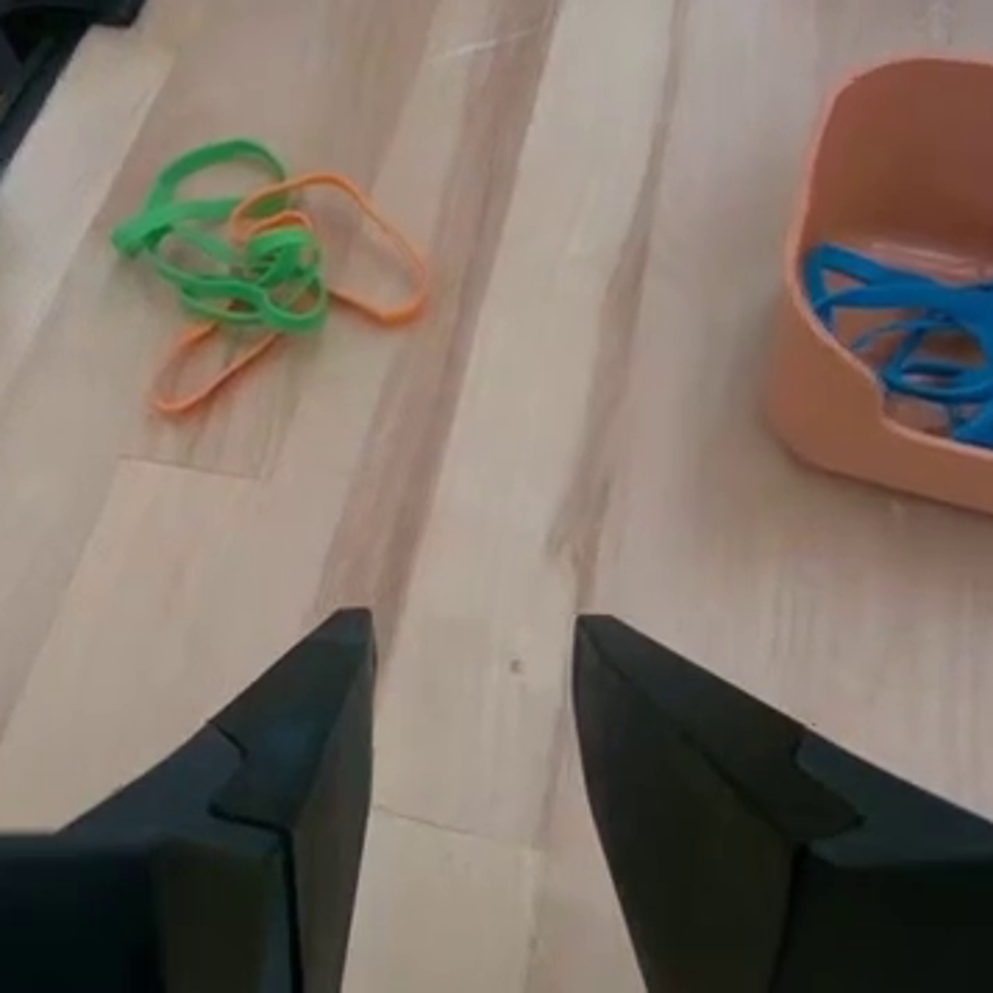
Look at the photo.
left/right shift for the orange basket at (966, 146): right 144 mm
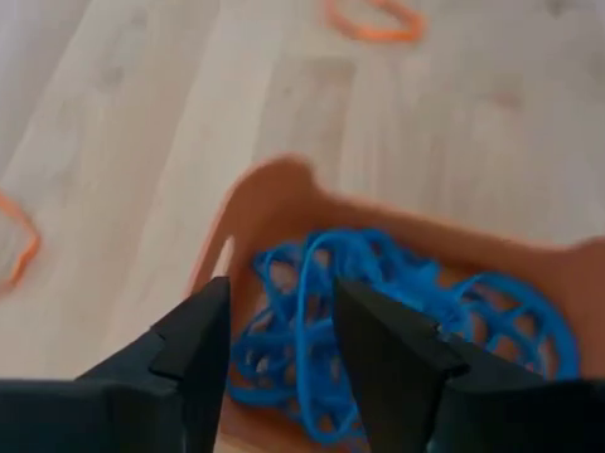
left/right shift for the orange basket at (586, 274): right 116 mm
